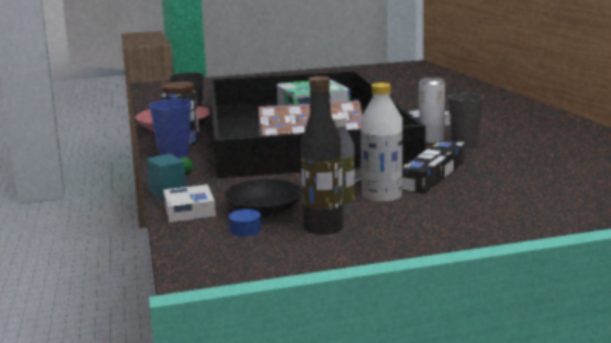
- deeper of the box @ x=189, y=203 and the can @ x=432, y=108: the can
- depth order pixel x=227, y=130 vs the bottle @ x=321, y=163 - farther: pixel x=227, y=130
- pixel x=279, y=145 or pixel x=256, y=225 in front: pixel x=256, y=225
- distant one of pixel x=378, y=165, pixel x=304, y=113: pixel x=304, y=113
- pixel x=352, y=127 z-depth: 4 feet
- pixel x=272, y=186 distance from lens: 4 feet
